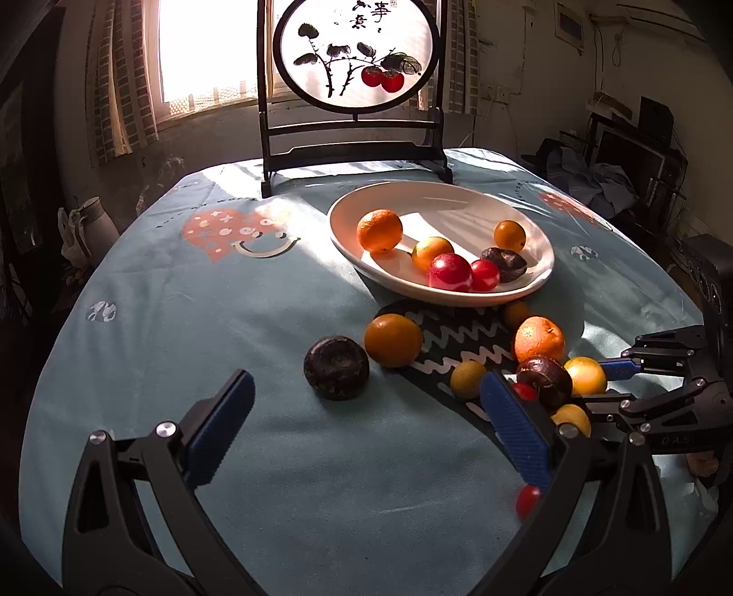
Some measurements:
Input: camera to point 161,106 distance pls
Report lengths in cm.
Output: approx. 72.2cm
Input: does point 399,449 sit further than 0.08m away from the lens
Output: yes
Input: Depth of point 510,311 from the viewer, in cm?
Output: approx. 21.2cm
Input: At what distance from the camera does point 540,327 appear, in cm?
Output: approx. 18.0cm
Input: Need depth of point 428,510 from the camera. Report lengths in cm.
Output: approx. 11.8cm
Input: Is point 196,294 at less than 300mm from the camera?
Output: yes
